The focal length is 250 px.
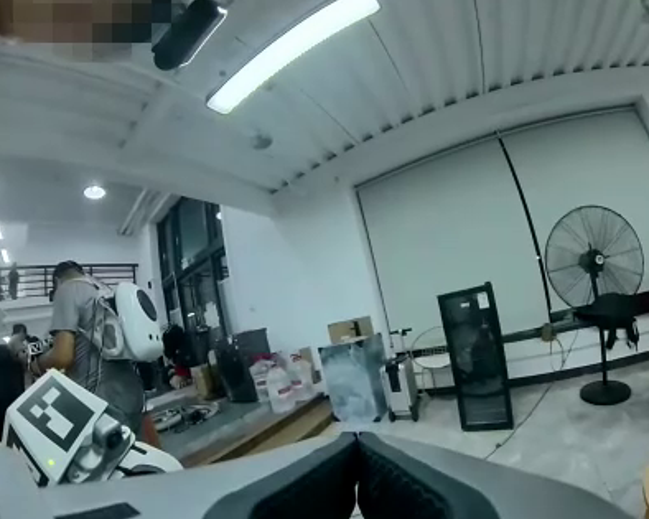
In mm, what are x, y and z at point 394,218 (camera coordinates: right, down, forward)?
(854, -527, 3014)

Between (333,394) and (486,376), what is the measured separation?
156.8cm

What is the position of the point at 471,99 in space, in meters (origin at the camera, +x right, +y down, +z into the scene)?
(1.529, -1.842, 2.300)

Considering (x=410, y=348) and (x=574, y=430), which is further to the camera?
(x=410, y=348)

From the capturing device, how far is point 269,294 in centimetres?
379.9

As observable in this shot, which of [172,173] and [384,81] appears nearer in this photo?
[384,81]

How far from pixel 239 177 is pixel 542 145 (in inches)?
141.65

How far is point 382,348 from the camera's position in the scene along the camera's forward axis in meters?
2.53

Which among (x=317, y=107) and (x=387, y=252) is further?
(x=387, y=252)

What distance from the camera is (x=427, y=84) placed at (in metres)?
2.15

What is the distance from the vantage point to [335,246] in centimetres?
319.2

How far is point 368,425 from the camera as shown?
1.99 meters

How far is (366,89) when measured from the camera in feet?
7.31

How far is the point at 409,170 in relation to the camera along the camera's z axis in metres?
2.96

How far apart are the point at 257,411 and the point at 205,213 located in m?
4.73

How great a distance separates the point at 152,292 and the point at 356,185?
666.2 centimetres

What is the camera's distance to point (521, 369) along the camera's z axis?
1790 millimetres
